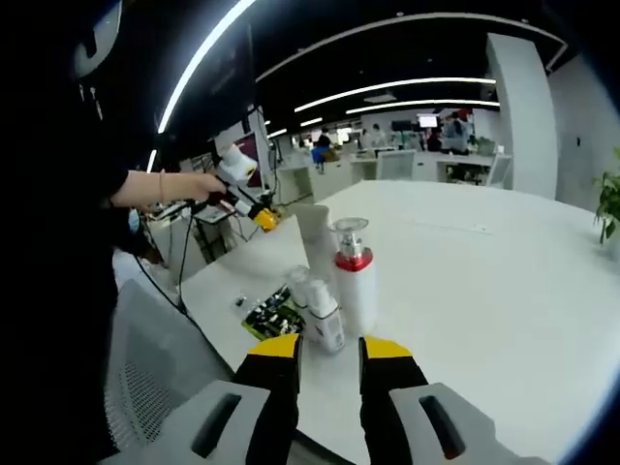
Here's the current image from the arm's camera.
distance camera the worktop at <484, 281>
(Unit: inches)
About 11.7 in

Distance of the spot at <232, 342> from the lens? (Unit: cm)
About 29.5 cm

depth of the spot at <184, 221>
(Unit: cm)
About 151.4 cm

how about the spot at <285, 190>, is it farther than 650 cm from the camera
Nope

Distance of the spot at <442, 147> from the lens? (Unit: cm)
About 276.5 cm

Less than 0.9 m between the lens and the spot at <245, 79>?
Yep

